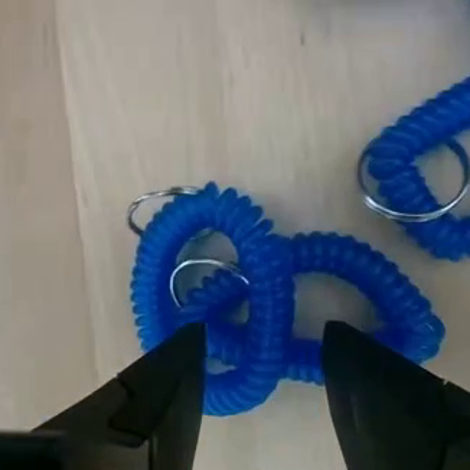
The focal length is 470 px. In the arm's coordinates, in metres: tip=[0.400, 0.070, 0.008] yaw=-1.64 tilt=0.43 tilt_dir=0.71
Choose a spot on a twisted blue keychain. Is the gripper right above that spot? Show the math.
Twisted blue keychain: pixel (261, 289)
Spot straight below the gripper: (268, 343)
Error right in the picture ≈ -0.002 m
Error up in the picture ≈ 0.013 m
Picture right, in the arm's axes = (cos(yaw), sin(yaw)) = (cos(-1.64), sin(-1.64)) = (-0.069, -0.998)
Picture up, in the arm's axes = (-sin(yaw), cos(yaw)) = (0.998, -0.069)
Move = error right × picture right + error up × picture up = -0.002 × (-0.069, -0.998) + 0.013 × (0.998, -0.069) = (0.013, 0.001) m
New position = tip + move = (0.400, 0.070) + (0.013, 0.001) = (0.413, 0.071) m
Length of the move = √(0.013² + 0.001²) = 0.013 m
Lined up (within 0.02 m)? 0.013 < 0.02, so yes
